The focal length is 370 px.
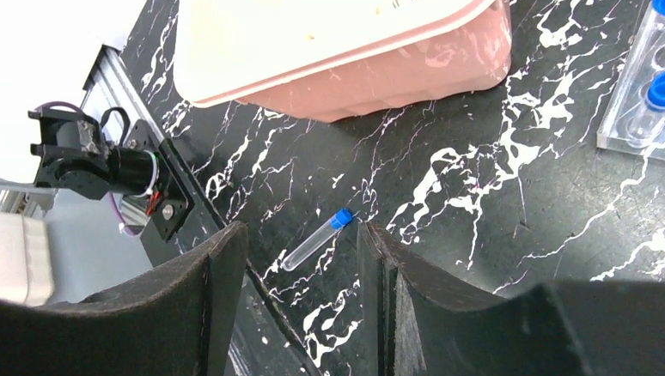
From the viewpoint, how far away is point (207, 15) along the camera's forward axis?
10.25 inches

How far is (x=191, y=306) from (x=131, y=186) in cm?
43.4

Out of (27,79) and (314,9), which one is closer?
(314,9)

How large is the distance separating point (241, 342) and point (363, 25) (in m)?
0.33

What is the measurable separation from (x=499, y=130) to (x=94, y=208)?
61.9 centimetres

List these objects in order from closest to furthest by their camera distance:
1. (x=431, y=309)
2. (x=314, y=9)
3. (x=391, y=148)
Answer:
1. (x=431, y=309)
2. (x=391, y=148)
3. (x=314, y=9)

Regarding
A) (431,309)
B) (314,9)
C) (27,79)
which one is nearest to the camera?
(431,309)

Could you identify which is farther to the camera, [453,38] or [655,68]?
[655,68]

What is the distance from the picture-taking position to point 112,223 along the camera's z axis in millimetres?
567

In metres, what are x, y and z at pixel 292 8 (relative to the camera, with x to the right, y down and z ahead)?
(-0.038, -0.170, 0.349)

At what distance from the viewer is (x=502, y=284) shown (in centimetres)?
25.3

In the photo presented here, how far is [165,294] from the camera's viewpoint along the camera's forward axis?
0.07 metres

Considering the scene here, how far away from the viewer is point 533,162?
25.3 centimetres

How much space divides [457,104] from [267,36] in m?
0.16

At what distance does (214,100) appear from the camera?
0.757 ft

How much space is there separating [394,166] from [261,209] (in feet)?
0.50

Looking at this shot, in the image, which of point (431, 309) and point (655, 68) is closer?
point (431, 309)

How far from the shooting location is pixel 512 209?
0.26 m

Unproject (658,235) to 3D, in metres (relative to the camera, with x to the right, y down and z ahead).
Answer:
(0.183, 0.027, 0.213)

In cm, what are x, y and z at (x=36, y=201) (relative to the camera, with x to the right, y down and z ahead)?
(-61.7, 2.8, 75.0)

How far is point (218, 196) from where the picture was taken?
0.43 m

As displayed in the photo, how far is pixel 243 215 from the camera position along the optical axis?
40.2cm

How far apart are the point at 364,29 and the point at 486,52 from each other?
8.1 centimetres
